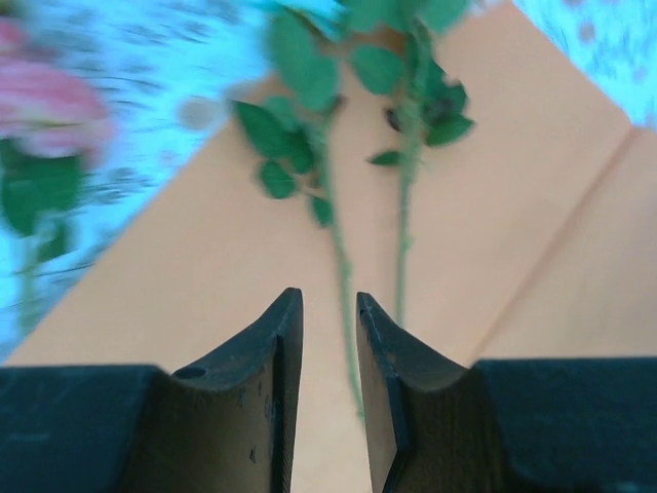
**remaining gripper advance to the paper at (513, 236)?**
155 millimeters

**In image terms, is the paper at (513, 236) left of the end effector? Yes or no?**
No

